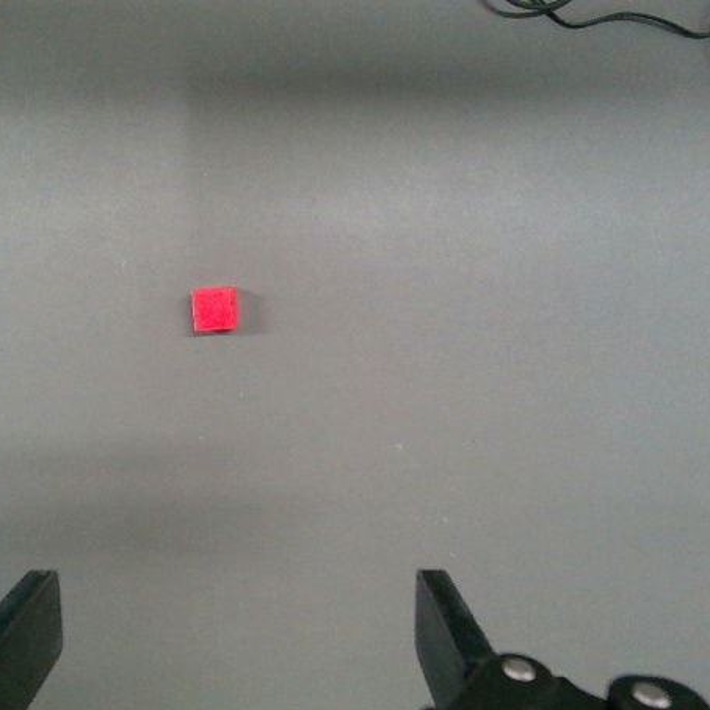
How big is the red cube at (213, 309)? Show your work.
Actual size ≈ 4.1 cm
Edge pixels: (192, 311), (237, 308)
Size in pixels = √((237 - 192)² + (311 - 308)²) = 45 px
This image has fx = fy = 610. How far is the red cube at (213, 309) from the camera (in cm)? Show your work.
Distance from the camera = focal length × actual size / size in pixels = 610 × 4.1 / 45 = 55.6 cm
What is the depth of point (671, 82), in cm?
51.8
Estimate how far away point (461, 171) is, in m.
0.535
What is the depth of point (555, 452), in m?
0.576
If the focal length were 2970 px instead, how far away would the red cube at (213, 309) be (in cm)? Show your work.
Distance from the camera = focal length × actual size / size in pixels = 2970 × 4.1 / 45 = 270.6 cm
